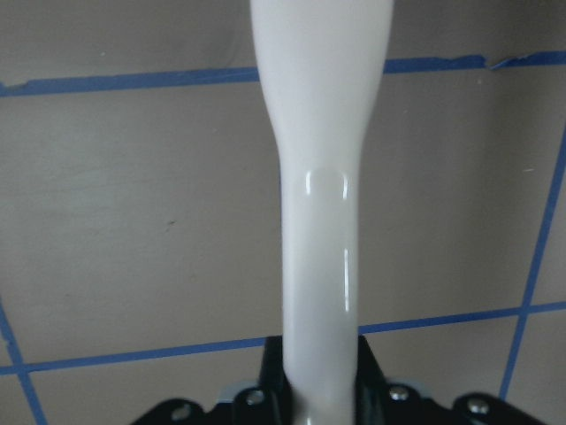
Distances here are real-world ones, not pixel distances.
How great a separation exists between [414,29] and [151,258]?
0.887ft

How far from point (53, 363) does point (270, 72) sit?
1.231 ft

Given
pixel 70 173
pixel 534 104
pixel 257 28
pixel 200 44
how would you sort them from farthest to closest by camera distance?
1. pixel 534 104
2. pixel 70 173
3. pixel 200 44
4. pixel 257 28

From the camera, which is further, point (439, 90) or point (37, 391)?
point (37, 391)

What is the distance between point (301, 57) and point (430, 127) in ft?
0.786

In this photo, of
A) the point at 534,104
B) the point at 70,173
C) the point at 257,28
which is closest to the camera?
the point at 257,28

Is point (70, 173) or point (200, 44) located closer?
point (200, 44)

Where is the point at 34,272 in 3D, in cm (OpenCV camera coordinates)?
(-20.8, 5.1, 33.4)

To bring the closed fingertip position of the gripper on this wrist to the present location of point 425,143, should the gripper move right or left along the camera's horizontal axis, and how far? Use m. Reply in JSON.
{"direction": "right", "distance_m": 0.100}

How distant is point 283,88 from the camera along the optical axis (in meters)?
0.117

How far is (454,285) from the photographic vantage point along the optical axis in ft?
1.286

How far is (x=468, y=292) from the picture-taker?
39.8cm

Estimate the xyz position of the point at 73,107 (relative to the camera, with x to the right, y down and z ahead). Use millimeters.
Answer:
(-151, -72, 287)

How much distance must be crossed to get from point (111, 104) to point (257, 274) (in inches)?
7.04

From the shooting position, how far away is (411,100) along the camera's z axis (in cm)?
31.5

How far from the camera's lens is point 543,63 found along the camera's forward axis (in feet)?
1.034

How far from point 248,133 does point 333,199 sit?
0.664 ft

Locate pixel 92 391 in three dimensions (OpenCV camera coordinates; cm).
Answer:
(-18.8, 17.4, 39.1)

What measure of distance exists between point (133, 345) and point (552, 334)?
0.427 meters

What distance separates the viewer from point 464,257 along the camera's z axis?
14.95 inches

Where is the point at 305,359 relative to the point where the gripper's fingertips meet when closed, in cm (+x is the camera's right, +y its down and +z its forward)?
(-0.5, -1.4, -3.4)

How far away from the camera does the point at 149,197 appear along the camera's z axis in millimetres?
320

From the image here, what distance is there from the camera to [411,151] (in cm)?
33.2

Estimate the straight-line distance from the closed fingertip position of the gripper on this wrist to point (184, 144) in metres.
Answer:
0.204

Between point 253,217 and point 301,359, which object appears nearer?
point 301,359

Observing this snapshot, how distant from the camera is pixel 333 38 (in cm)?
11.2

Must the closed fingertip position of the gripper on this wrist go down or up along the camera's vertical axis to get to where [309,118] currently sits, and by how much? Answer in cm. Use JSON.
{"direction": "up", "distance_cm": 8.6}
